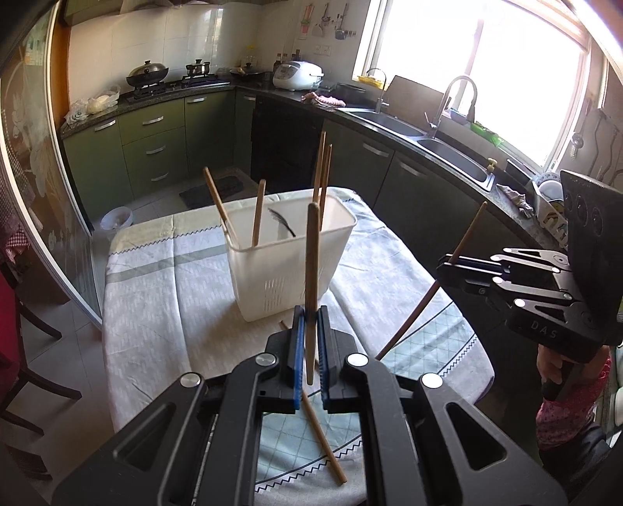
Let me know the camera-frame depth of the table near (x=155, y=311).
11.9 inches
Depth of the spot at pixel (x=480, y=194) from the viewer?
26.0 inches
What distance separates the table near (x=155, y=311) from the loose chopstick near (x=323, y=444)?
11.7 inches
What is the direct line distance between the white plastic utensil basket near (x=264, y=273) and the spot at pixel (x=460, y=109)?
59.4 inches
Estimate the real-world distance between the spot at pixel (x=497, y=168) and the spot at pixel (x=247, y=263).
51.4 inches
